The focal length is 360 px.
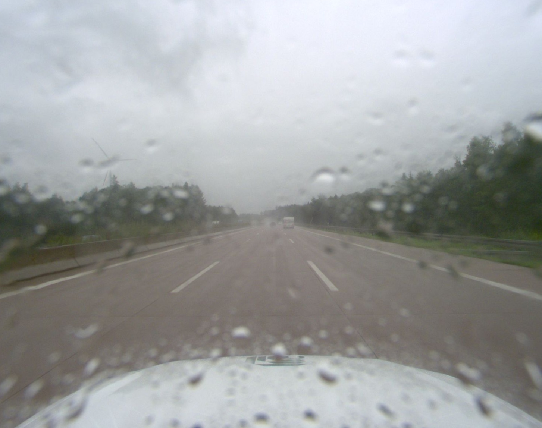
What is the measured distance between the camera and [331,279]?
9.45 meters

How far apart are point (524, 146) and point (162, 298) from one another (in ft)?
145

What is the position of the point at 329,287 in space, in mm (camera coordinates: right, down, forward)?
(1311, 1646, 8135)

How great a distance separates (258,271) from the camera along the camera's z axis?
35.8 feet

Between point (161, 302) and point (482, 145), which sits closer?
point (161, 302)

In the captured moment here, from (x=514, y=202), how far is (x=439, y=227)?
17.8 metres

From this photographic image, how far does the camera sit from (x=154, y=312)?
6098mm

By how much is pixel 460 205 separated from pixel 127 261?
160 ft

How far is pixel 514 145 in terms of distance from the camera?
48544 mm

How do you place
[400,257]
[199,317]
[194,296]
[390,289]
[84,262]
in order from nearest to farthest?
[199,317], [194,296], [390,289], [84,262], [400,257]

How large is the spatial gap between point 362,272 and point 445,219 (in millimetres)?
50475

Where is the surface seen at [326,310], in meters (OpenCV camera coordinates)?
(0.93, 1.62, 6.14)

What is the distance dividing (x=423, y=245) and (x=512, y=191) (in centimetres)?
2699

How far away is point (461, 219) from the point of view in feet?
163

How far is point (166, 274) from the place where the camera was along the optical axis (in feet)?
35.3

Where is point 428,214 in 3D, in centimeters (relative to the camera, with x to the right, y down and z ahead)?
(2773, 19, 6415)

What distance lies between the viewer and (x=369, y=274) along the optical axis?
1017 cm

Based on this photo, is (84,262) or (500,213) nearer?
(84,262)

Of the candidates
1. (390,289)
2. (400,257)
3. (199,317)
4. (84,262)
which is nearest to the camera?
(199,317)

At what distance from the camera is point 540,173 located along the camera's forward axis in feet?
119

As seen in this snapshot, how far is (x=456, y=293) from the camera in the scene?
743 centimetres

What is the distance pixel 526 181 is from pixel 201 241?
109 ft

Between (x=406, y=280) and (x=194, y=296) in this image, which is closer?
(x=194, y=296)
